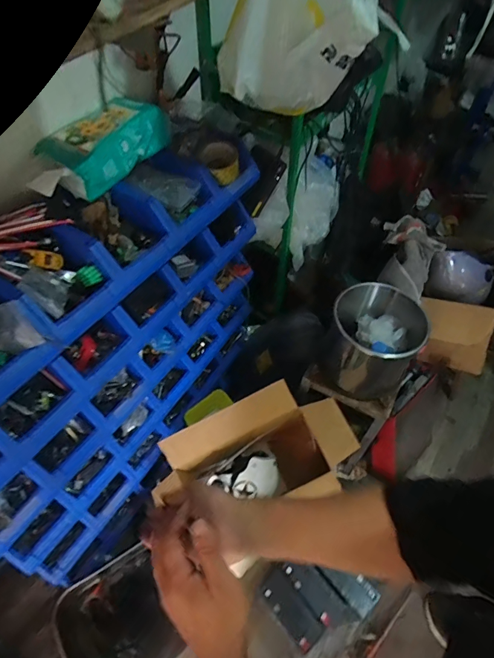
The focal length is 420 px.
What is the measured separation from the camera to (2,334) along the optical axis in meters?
0.647

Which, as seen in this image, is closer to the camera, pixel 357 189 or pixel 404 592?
pixel 404 592

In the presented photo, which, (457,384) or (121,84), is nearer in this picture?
(121,84)

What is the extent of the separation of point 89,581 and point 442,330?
128.0 cm

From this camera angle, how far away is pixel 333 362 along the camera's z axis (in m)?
1.359

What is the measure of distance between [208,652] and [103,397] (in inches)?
28.65

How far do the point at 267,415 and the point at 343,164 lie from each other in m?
0.916

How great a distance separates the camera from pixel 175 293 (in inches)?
38.82

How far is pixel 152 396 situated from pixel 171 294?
339 millimetres

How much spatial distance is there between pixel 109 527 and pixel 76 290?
88.6cm

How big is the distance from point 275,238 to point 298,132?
0.349 metres

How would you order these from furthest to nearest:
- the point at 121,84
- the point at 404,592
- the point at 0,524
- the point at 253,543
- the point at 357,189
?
the point at 357,189 > the point at 404,592 > the point at 121,84 > the point at 0,524 > the point at 253,543

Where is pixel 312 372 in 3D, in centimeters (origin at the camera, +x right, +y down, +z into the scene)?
(18.2, 12.2, 116.3)

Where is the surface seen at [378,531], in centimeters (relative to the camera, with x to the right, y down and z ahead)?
(13.2, 20.2, 41.7)

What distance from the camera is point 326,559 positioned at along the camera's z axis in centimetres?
43.4

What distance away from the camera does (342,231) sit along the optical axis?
1333 mm

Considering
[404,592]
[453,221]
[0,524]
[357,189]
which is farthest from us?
[453,221]

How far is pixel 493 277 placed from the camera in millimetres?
1361

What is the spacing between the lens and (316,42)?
0.655 metres

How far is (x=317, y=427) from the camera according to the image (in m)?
1.148

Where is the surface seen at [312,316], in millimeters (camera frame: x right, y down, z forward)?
(220, -42, 1402)

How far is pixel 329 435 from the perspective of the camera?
1.141 meters
